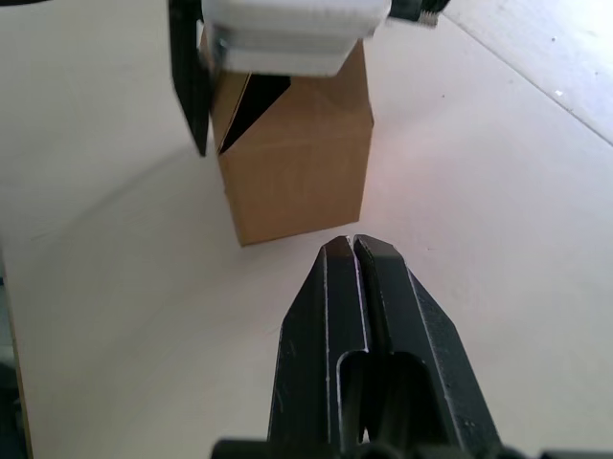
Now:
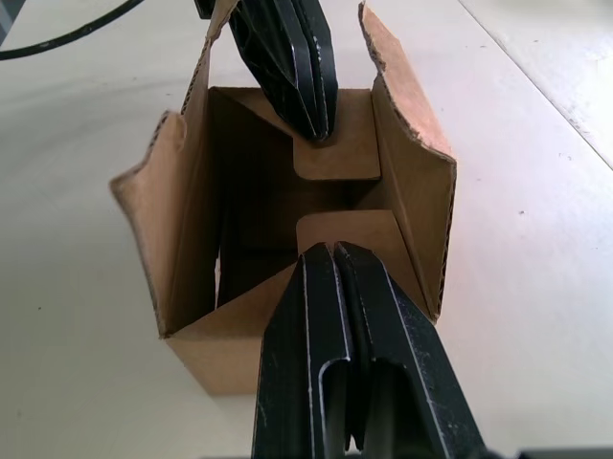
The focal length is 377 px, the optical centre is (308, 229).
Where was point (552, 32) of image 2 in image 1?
out of view
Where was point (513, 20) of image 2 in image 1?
out of view
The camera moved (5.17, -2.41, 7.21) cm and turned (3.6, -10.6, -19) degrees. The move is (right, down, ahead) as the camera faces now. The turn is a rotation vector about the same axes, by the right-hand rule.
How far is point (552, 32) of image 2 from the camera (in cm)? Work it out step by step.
In image 1: out of view, so can't triangulate
Depth by eye ~ 31.9 cm
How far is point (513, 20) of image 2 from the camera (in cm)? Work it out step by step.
In image 1: out of view, so can't triangulate
Depth by eye ~ 32.9 cm
